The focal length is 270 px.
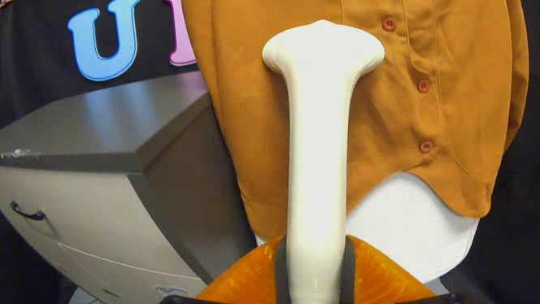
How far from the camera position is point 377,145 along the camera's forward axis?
0.286 meters

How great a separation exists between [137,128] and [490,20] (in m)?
0.415

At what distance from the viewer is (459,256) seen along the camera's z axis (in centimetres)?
35.9

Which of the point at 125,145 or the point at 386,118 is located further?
the point at 386,118

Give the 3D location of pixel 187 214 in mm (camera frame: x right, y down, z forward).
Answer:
(-80, 68, 241)

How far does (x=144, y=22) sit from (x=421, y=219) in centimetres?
97.7

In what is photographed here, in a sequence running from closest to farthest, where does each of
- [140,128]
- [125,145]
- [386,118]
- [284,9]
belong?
[125,145] < [140,128] < [284,9] < [386,118]

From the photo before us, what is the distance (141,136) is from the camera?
193 millimetres

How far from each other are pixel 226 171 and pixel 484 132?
1.112 ft

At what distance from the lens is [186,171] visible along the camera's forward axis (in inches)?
9.59

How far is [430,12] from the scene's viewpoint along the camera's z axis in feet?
0.721

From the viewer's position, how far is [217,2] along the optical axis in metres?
0.245

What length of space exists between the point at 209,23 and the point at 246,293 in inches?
11.23

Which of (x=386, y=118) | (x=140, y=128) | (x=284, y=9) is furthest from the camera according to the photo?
(x=386, y=118)

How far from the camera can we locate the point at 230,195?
347 millimetres

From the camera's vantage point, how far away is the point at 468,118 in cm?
25.7

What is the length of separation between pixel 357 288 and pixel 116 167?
0.182 metres

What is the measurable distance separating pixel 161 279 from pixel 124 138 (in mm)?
218

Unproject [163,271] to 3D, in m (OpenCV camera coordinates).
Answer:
(-0.131, 0.162, 0.268)

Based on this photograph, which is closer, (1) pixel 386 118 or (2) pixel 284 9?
(2) pixel 284 9

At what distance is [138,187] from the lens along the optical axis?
189 mm

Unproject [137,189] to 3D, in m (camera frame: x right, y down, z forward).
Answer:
(-0.106, 0.036, 0.191)

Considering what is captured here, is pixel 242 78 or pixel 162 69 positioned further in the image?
pixel 162 69
